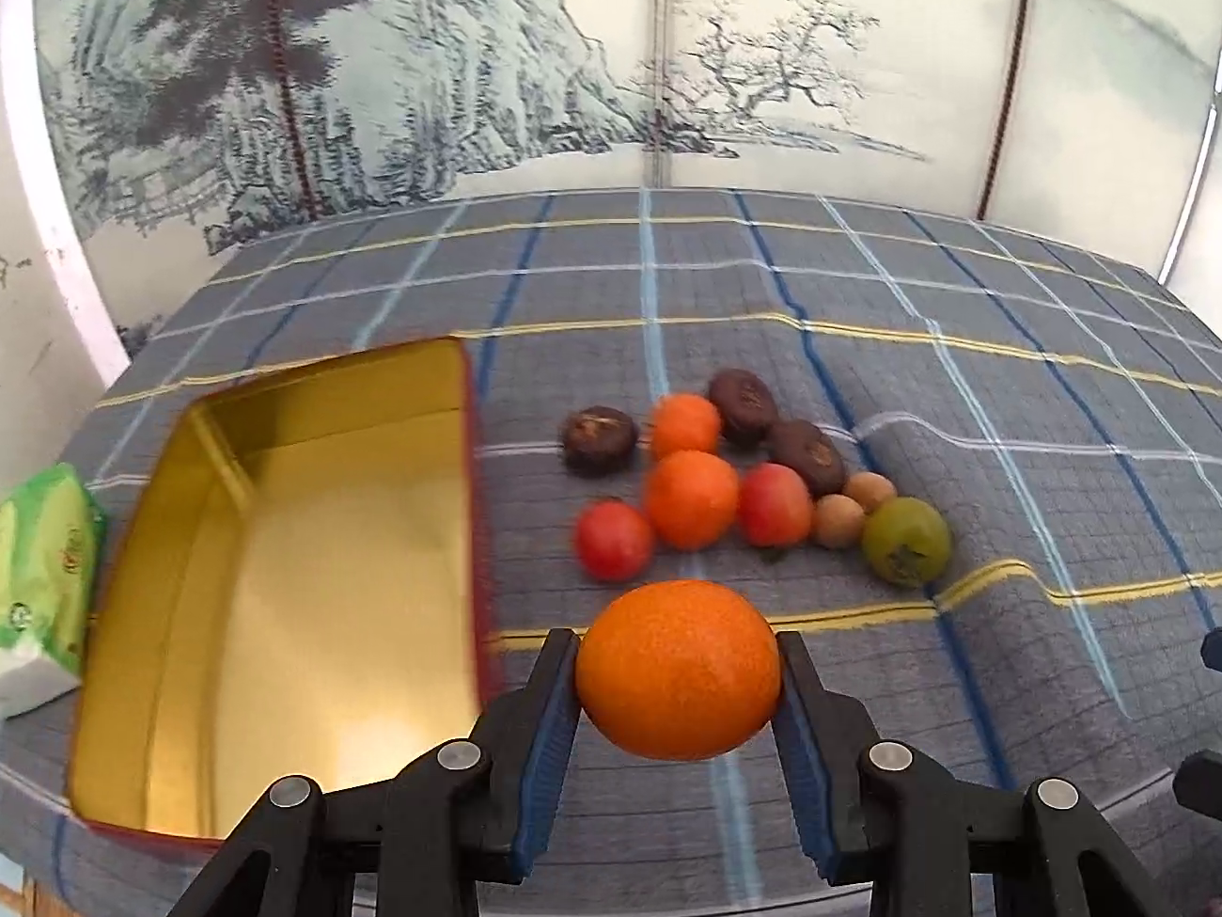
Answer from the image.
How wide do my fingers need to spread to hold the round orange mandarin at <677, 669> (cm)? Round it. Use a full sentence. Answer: The round orange mandarin at <677, 669> is approximately 4 centimetres in width.
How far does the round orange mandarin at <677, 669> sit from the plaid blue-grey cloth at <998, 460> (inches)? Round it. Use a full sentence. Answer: The segment joining the plaid blue-grey cloth at <998, 460> and the round orange mandarin at <677, 669> has a length of 11 inches.
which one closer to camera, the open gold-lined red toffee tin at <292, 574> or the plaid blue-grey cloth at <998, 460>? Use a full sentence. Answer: Of the open gold-lined red toffee tin at <292, 574> and the plaid blue-grey cloth at <998, 460>, the camera is closer to the open gold-lined red toffee tin.
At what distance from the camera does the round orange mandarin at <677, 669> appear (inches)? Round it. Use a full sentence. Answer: The z-distance from the camera to the round orange mandarin at <677, 669> is 4 inches.
